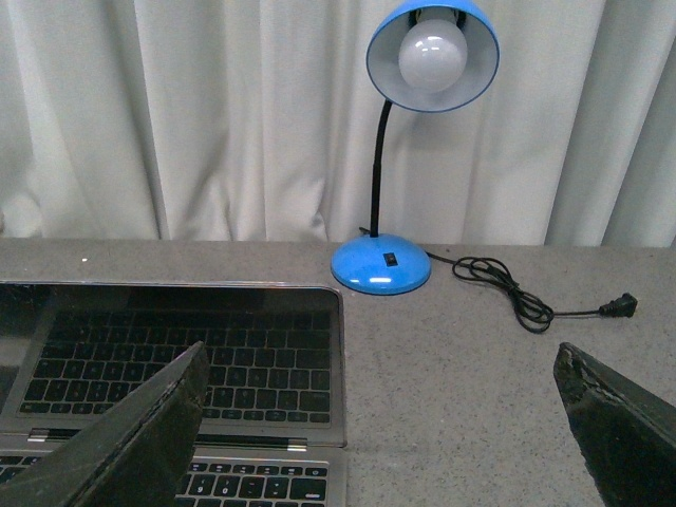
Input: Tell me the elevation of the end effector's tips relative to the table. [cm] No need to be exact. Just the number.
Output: 25
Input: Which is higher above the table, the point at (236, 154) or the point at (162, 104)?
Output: point at (162, 104)
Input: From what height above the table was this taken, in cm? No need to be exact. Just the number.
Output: 32
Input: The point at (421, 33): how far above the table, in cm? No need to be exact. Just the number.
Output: 30
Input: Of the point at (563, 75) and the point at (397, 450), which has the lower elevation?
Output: point at (397, 450)
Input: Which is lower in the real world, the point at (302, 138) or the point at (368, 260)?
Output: point at (368, 260)
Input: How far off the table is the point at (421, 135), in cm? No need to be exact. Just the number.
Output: 17
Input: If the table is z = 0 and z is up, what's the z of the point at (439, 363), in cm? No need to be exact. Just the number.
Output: 0
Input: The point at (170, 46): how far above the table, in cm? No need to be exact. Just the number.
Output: 29
